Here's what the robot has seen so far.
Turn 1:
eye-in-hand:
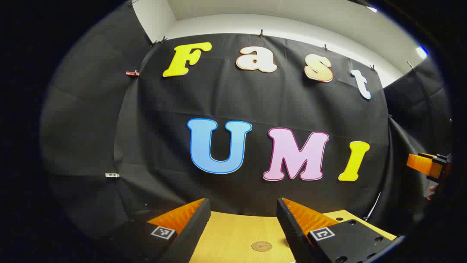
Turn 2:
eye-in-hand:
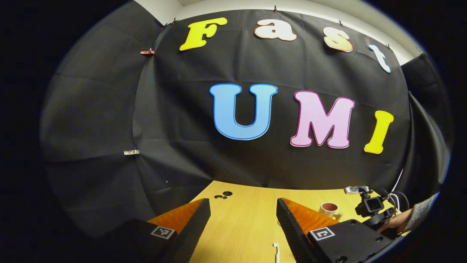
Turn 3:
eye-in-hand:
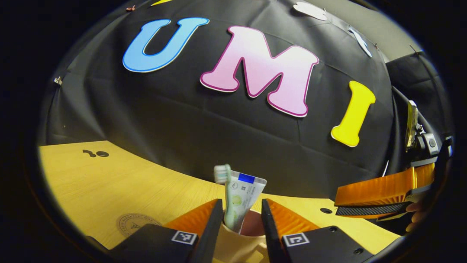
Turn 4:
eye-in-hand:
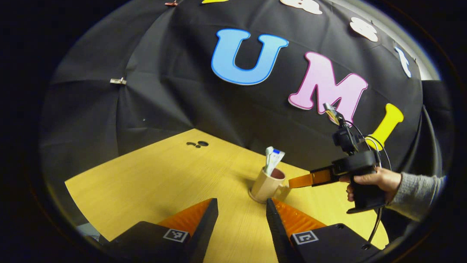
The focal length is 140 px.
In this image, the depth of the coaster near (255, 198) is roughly 37 cm.
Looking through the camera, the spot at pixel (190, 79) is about 64 cm away.
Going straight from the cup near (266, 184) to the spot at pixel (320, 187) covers 40 cm.
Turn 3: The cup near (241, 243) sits 11 cm from the camera.
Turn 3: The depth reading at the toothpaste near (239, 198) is 13 cm.
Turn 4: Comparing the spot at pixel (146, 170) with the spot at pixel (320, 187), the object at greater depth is the spot at pixel (320, 187).
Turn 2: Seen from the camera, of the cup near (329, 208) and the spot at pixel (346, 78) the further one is the spot at pixel (346, 78).
